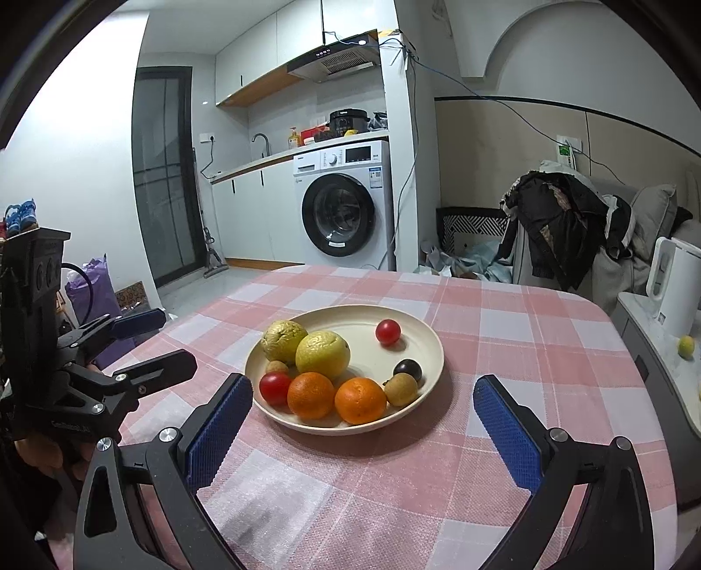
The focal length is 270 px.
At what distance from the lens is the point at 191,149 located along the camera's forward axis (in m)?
1.736

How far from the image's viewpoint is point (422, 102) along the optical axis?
117.4 centimetres

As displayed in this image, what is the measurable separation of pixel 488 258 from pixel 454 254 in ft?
0.847

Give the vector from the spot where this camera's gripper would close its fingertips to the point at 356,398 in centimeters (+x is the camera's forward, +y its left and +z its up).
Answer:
(6.4, 0.6, -3.4)

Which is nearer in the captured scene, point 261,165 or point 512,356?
point 512,356

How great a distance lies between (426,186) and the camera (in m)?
1.378

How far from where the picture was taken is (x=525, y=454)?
6.2cm

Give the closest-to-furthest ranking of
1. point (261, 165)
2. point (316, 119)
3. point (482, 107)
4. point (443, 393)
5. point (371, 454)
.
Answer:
1. point (371, 454)
2. point (443, 393)
3. point (482, 107)
4. point (261, 165)
5. point (316, 119)

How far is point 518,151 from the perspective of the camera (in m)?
1.262

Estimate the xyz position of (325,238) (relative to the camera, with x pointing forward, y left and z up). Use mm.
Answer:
(1516, 222, 379)

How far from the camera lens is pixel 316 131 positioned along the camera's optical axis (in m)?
1.728

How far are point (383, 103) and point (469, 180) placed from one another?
33.32 inches

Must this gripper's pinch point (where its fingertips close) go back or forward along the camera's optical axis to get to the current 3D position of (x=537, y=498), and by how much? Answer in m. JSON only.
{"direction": "back", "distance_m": 0.089}

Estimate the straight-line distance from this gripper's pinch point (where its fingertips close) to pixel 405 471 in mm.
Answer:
93

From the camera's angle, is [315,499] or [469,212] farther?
[469,212]

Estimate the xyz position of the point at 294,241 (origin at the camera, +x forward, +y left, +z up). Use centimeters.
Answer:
(184.0, 49.5, 44.5)

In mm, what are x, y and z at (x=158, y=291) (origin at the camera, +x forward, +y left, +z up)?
(1840, 1787, 109)

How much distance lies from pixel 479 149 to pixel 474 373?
1665 millimetres

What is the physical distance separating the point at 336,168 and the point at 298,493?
1453 mm

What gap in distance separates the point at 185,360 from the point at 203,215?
2536 millimetres

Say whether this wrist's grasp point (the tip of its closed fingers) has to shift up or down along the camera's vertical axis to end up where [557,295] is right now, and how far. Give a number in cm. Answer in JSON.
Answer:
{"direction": "up", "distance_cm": 5.0}

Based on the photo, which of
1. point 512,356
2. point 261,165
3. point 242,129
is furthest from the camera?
point 242,129

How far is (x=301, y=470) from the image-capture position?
16.7 centimetres

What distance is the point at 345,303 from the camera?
420mm

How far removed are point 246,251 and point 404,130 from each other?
5.462 feet

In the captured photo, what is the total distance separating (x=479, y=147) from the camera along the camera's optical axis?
1380 mm

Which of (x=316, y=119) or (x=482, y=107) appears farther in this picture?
(x=316, y=119)
